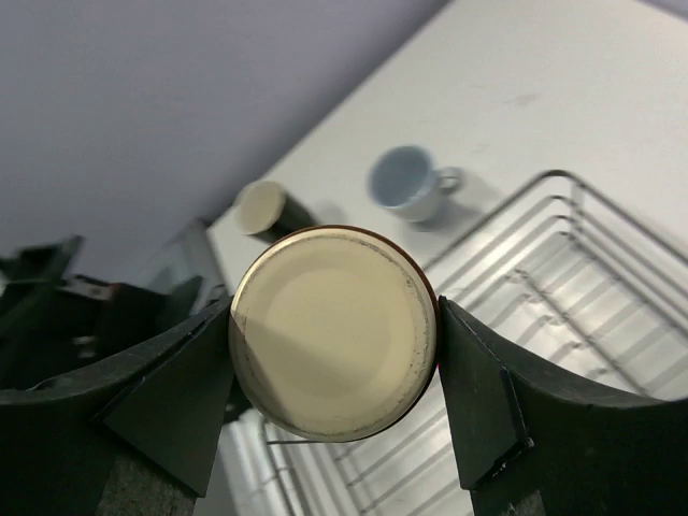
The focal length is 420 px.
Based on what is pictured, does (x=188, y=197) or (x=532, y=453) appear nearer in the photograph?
(x=532, y=453)

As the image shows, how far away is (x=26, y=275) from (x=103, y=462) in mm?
288

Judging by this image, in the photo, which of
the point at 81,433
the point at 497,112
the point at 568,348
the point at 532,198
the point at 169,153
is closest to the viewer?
the point at 81,433

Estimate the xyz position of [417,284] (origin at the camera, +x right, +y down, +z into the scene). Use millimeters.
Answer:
(19, 8, 124)

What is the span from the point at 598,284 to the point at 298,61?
1.790 ft

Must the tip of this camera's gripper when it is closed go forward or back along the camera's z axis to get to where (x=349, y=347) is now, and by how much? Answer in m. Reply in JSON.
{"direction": "back", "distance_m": 0.024}

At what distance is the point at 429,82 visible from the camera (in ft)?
2.154

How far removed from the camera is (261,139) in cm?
75.5

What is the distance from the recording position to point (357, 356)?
4.91 inches

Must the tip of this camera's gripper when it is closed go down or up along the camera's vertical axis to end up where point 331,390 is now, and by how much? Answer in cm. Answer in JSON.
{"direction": "down", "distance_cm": 2.1}

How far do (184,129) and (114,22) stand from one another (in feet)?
0.577

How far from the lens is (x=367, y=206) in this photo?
2.076 ft

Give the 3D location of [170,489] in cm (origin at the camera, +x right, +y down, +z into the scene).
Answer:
(-4.1, 5.2, 9.3)

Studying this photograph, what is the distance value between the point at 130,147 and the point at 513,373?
722 millimetres

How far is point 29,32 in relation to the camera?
0.506m

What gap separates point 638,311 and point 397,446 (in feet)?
0.946

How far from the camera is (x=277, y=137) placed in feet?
2.516

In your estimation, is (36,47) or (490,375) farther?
(36,47)

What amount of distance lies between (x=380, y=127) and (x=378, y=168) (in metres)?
0.189

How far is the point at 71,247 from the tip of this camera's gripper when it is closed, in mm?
227

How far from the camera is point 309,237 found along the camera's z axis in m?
0.127

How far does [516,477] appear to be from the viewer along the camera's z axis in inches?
2.98

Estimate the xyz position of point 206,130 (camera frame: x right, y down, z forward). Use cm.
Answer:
(-24.2, -20.8, 69.8)

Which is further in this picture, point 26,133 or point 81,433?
point 26,133

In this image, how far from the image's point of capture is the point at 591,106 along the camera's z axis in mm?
507

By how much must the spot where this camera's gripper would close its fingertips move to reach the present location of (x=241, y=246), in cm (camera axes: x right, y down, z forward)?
(-19.3, -3.5, 60.1)

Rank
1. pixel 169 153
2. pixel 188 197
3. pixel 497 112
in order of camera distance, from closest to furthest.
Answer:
1. pixel 497 112
2. pixel 169 153
3. pixel 188 197
